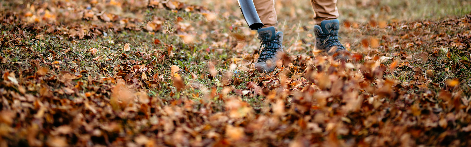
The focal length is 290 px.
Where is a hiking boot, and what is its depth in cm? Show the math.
Position in the image: (269, 49)
Endpoints: (265, 71), (272, 26)
Apparent span = √((272 − 265)² + (71 − 26)²) = 46 px
Real span ≈ 22.0 cm
Depth = focal length × real span ÷ apparent span = 290 × 22.0 ÷ 46 = 138.7 cm
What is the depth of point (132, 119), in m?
0.865
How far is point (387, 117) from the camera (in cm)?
87.7
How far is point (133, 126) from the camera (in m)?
0.837
